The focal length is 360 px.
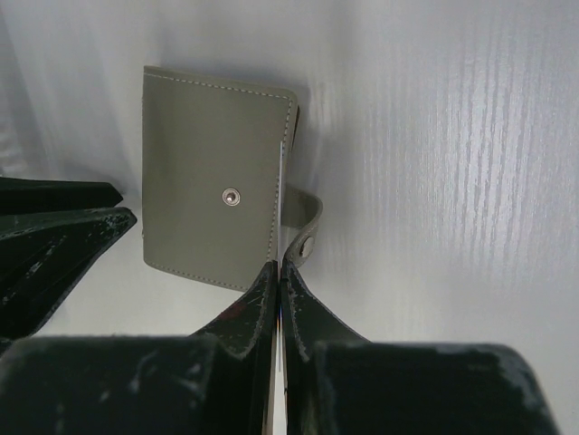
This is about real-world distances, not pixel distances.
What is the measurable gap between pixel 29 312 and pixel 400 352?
19.3cm

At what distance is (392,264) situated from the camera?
0.18 meters

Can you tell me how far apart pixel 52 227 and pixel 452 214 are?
7.25 inches

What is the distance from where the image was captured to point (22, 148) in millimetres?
214

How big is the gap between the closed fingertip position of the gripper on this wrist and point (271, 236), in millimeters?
29

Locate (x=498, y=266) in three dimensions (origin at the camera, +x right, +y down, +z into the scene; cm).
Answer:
(9.8, 2.2, 16.5)

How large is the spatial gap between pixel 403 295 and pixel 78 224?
0.17 meters

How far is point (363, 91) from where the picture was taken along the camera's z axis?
0.15 meters

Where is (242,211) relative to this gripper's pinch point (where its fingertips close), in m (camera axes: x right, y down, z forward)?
(-0.019, -0.025, 0.024)

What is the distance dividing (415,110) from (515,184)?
0.05 meters

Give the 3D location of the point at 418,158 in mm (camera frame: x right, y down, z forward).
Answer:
(57, -28, 157)

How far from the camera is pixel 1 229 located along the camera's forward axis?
14.5cm

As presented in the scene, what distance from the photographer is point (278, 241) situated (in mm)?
176

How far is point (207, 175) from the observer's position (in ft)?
0.56

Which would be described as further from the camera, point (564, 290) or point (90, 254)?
point (90, 254)

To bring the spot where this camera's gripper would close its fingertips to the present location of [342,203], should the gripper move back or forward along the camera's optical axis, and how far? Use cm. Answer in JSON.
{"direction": "forward", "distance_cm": 2.5}

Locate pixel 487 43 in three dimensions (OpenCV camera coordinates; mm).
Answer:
(77, -69, 136)

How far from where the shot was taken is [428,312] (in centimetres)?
18.3

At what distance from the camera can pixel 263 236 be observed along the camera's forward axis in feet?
0.58

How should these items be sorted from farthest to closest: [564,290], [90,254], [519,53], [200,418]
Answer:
[90,254] > [564,290] > [519,53] > [200,418]

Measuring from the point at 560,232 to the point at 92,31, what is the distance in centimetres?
24.0

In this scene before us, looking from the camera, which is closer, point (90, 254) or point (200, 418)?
point (200, 418)

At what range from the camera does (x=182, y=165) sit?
17.1 cm

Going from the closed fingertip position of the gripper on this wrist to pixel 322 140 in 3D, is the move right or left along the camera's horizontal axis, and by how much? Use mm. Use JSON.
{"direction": "right", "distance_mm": 19}

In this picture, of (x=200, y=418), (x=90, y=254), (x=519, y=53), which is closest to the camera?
(x=200, y=418)

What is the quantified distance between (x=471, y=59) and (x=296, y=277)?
0.11 meters
